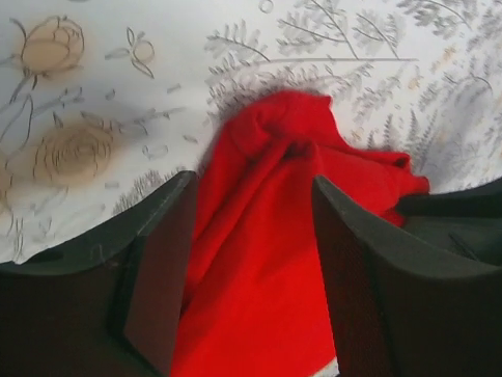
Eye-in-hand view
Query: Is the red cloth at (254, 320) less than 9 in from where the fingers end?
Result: yes
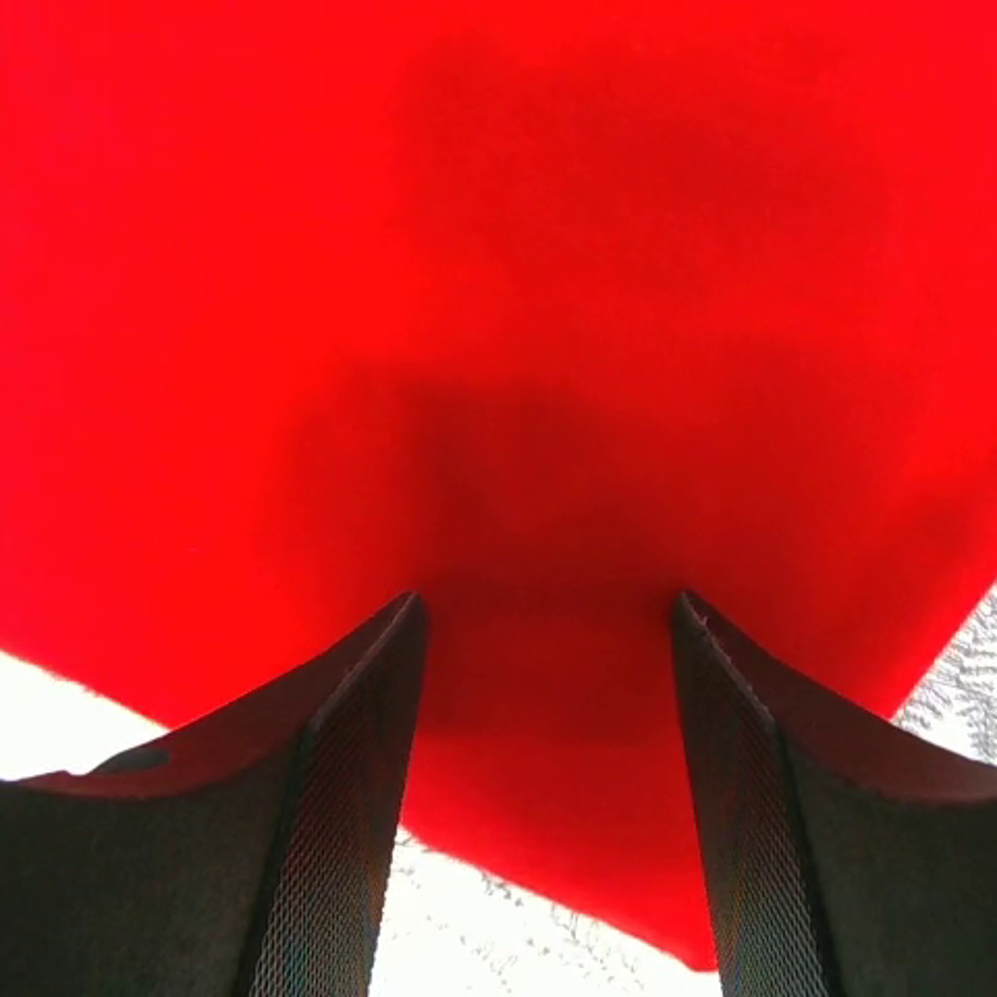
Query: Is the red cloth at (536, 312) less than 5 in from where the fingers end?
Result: yes
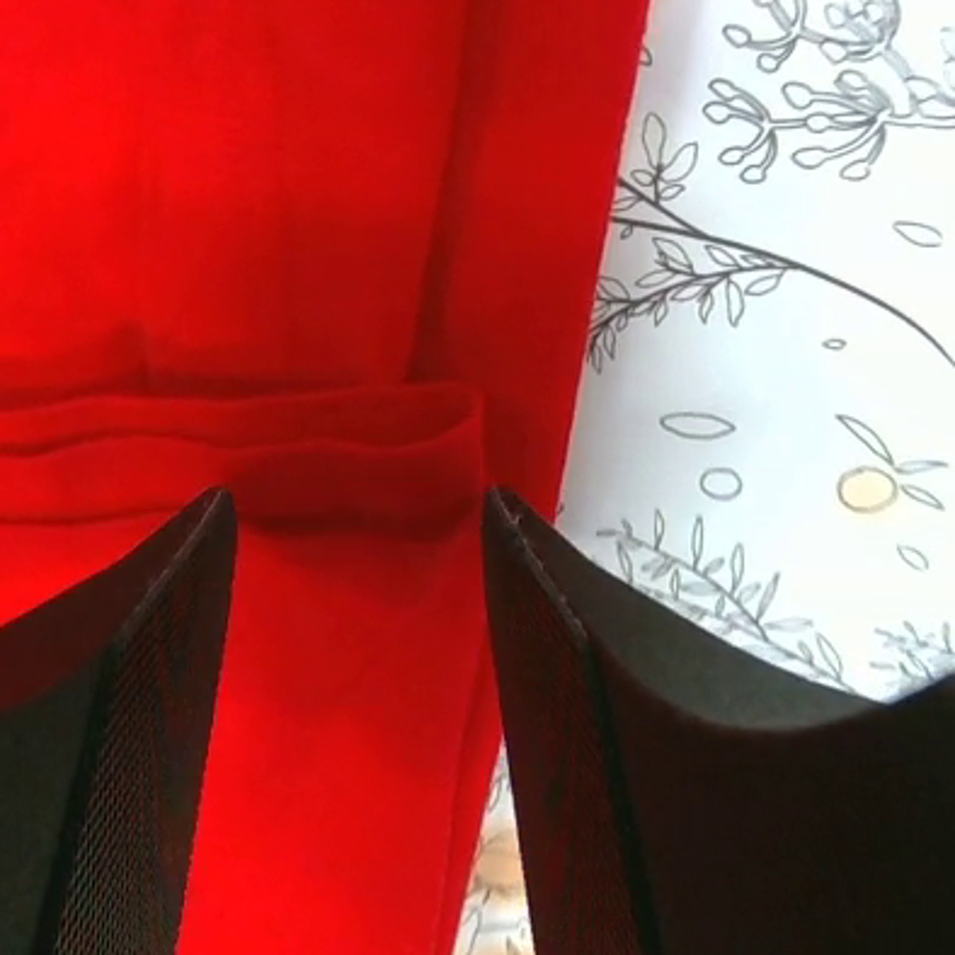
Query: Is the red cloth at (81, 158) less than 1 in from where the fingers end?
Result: no
